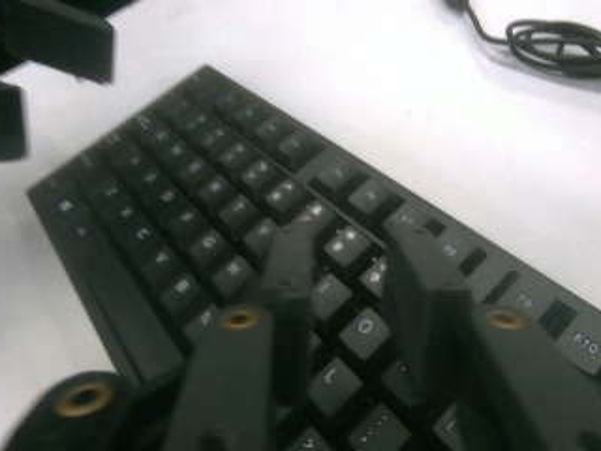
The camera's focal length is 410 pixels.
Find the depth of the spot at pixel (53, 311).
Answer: 7.6 in
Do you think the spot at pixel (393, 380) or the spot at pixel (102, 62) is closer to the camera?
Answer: the spot at pixel (393, 380)
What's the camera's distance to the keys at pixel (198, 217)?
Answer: 7.0 in
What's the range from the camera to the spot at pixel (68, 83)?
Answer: 12.7 in
